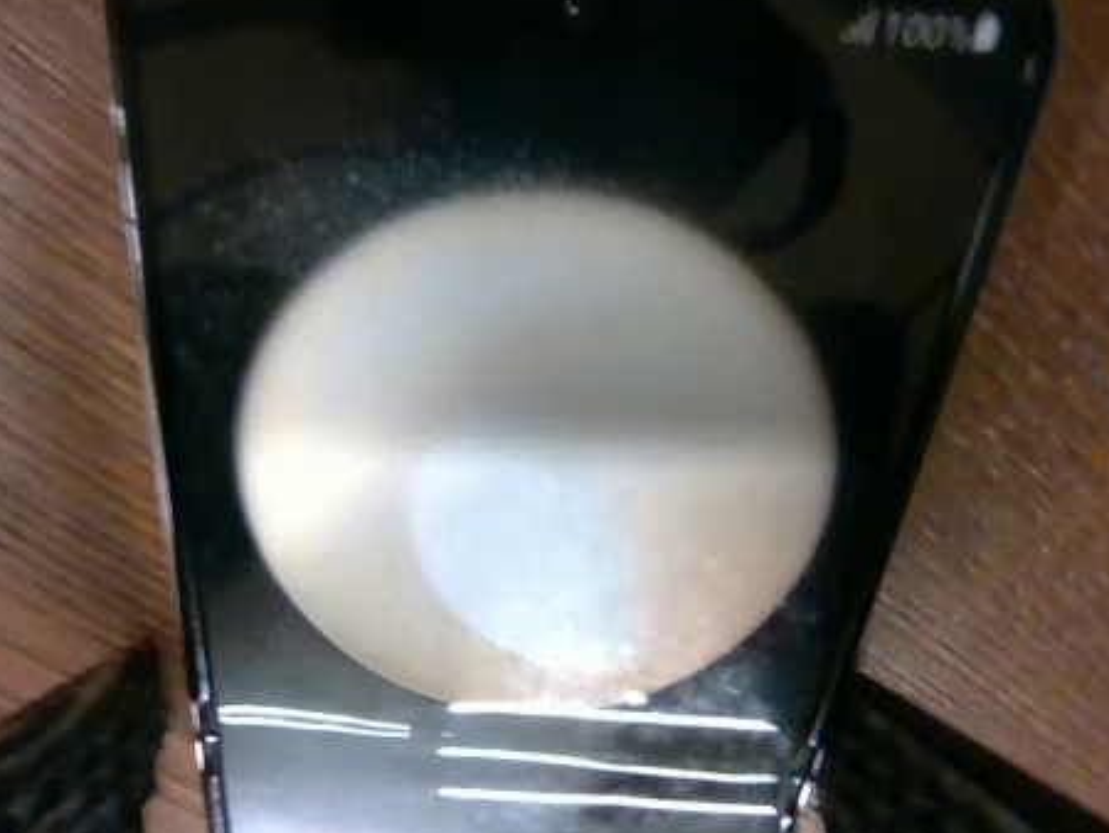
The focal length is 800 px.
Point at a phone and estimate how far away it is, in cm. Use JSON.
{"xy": [782, 119], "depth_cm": 6.4}
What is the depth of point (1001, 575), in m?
0.090
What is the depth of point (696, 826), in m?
0.099
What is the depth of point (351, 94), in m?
0.064
